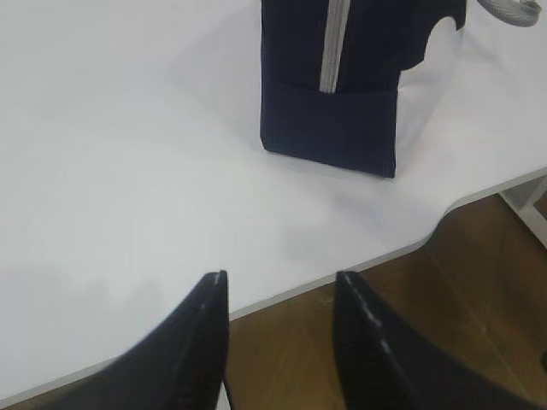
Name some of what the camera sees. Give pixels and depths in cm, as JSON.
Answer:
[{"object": "wooden floor", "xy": [479, 325], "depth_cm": 113.2}]

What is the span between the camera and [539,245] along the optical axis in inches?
49.81

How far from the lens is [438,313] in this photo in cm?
115.3

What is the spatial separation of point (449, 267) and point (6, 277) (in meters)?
1.144

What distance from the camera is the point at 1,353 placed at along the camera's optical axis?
0.342 m

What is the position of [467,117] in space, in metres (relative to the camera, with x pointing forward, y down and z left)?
(0.478, -0.083, -0.219)

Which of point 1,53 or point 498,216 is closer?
point 1,53

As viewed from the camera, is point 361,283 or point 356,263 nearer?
point 361,283

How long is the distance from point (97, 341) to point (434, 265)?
108.4cm

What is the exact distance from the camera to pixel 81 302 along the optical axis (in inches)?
14.36

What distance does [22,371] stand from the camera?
1.093ft

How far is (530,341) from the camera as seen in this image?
1103mm

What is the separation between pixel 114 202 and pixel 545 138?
460 millimetres

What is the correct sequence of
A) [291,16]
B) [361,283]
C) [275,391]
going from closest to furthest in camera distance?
1. [361,283]
2. [291,16]
3. [275,391]

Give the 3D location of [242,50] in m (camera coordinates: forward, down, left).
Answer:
(0.566, -0.188, 0.042)

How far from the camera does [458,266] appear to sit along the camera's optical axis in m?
1.231

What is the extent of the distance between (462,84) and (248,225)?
0.317 meters

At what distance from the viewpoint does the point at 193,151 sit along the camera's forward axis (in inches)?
18.24
